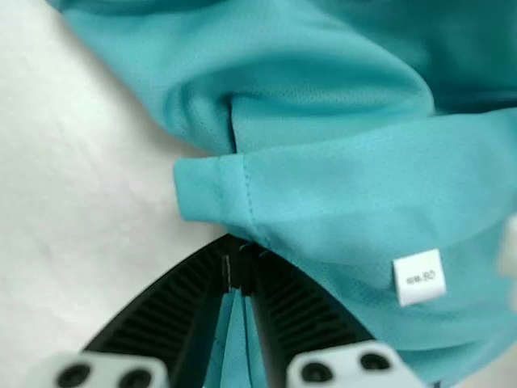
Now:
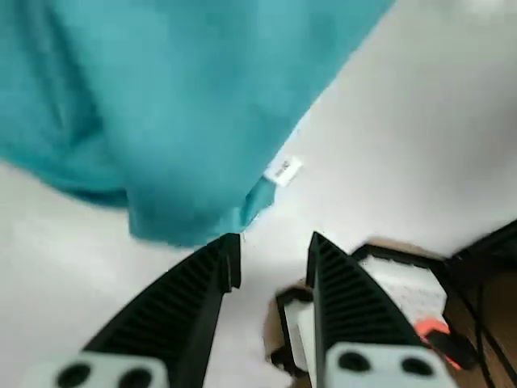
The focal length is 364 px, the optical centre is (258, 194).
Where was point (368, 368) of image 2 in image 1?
on the gripper
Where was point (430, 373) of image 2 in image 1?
on the gripper
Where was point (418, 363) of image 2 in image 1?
on the gripper
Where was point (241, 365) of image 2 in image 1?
out of view
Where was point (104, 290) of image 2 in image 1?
out of view
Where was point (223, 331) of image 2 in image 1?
out of view
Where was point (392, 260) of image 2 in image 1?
out of view
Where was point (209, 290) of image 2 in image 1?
on the gripper
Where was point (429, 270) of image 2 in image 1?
out of view
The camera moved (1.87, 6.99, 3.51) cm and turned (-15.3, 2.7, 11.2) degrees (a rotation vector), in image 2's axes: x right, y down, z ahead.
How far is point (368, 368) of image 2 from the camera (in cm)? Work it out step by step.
Match in image 1: it moves with the camera, so can't triangulate
Depth by eye ~ 7.4 cm
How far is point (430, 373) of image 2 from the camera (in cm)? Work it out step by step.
Match in image 1: it moves with the camera, so can't triangulate
Depth by eye ~ 7.3 cm
